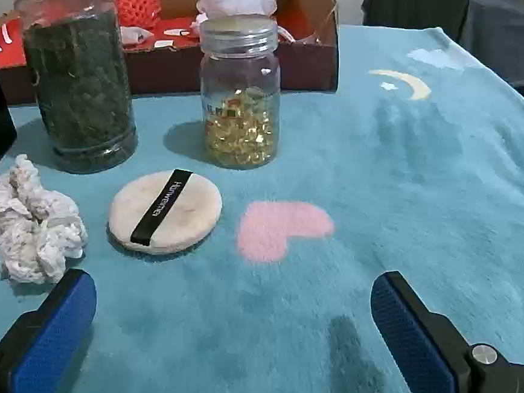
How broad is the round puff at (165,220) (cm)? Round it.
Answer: My estimate is 5 centimetres.
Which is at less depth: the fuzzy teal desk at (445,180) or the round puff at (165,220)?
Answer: The closer one is the round puff.
